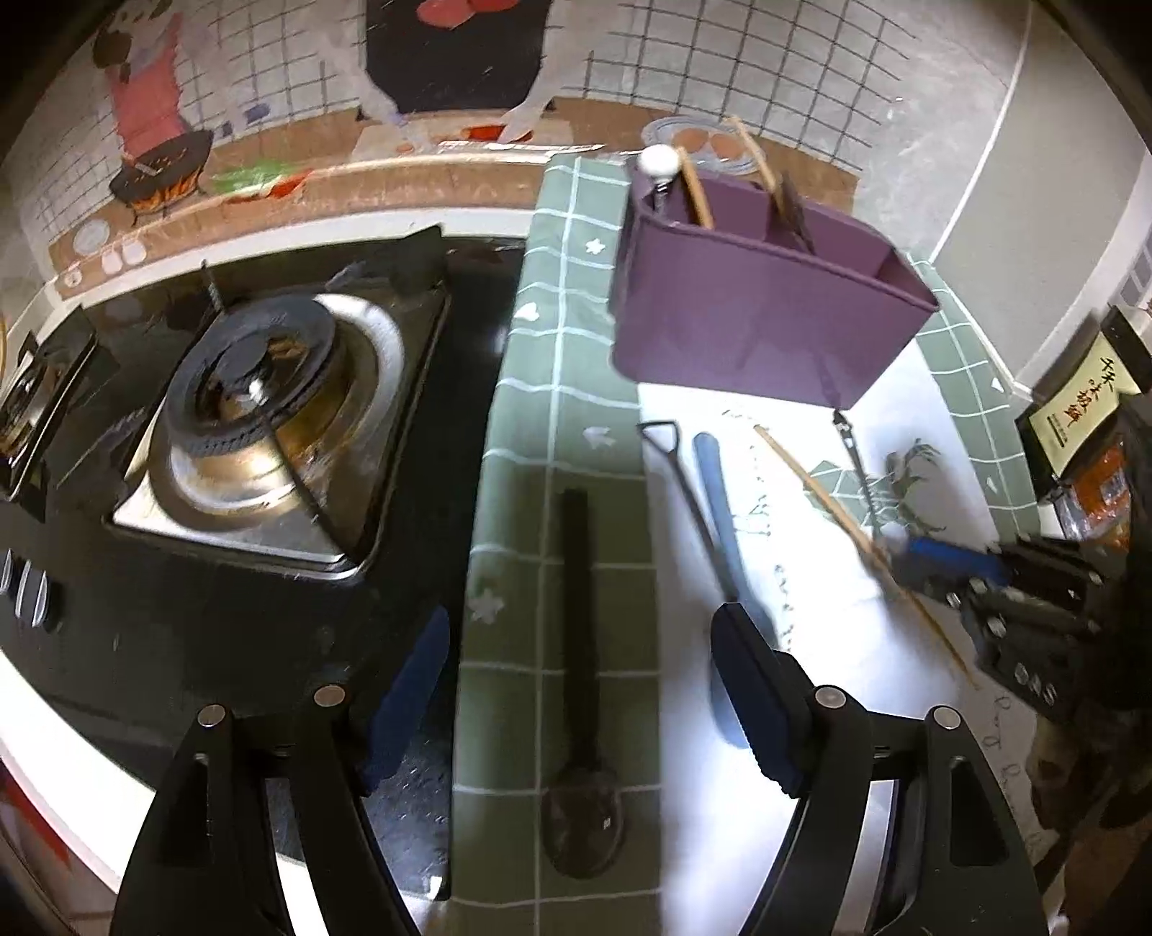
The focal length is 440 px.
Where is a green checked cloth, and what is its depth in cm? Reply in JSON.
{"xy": [561, 424], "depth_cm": 22.3}
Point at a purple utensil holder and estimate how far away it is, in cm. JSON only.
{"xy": [734, 307], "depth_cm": 19.7}
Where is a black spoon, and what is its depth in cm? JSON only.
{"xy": [582, 811], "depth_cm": 13.4}
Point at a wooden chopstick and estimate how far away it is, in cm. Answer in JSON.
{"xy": [870, 551], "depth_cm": 21.0}
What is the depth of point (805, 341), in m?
0.213
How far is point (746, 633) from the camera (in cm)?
9.2
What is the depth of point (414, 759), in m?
0.136
